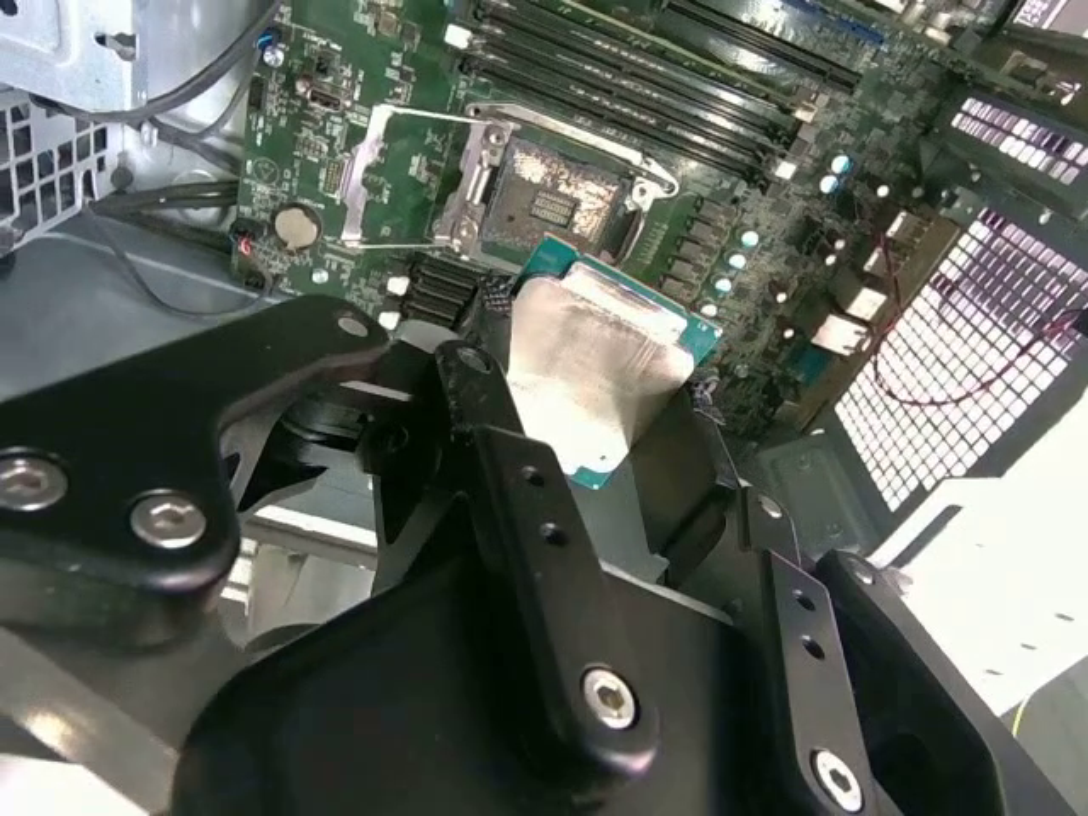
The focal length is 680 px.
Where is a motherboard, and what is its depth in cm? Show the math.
Position in the image: (723, 148)
Edge pixels: (240, 207), (927, 222)
Size in pixels = sqrt((927 - 240)^2 + (222 - 207)^2) = 687 px
Real size ≈ 32.0 cm
Depth = focal length * real size / size in pixels = 680 * 32.0 / 687 = 31.7 cm
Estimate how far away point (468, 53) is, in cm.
27.6
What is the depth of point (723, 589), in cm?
10.1
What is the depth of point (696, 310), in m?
0.346
